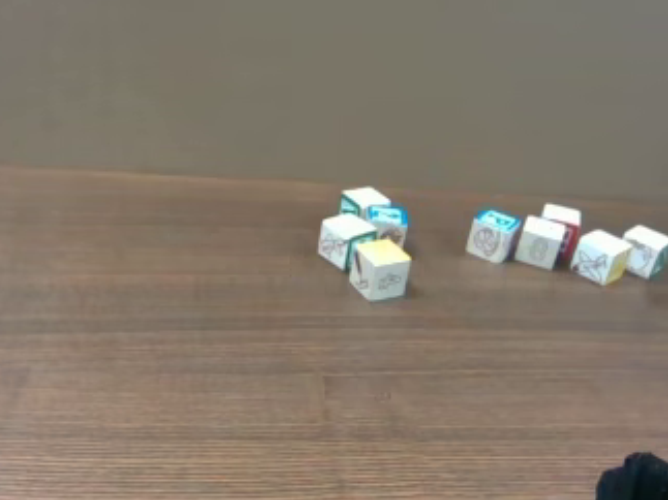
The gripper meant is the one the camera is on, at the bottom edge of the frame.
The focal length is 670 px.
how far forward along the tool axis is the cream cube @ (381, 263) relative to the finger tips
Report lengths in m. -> 0.340 m forward.
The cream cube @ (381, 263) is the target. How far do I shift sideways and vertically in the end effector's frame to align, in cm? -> Go 6.0 cm to the right and 13.6 cm down.
